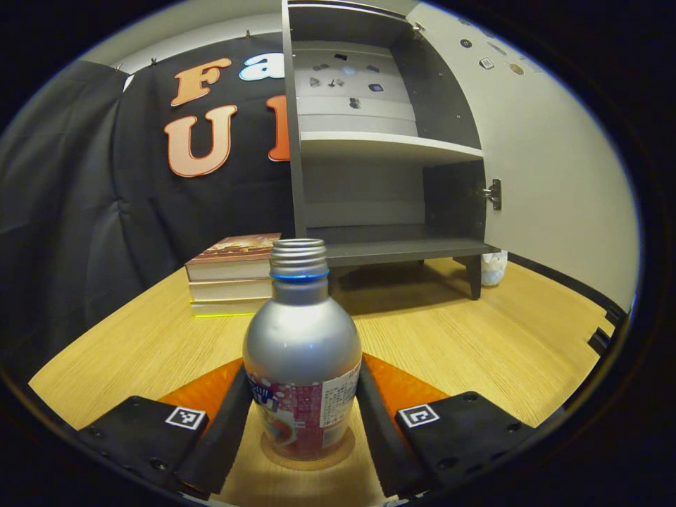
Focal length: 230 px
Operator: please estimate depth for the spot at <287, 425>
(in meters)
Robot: The depth is 0.089 meters.
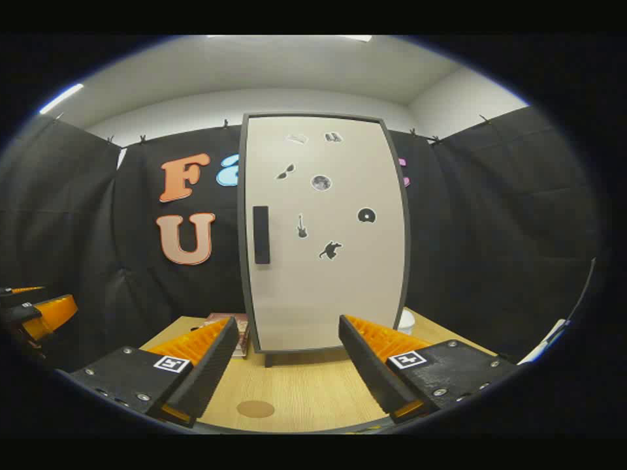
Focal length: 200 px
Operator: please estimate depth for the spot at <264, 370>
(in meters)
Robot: The depth is 0.460 meters.
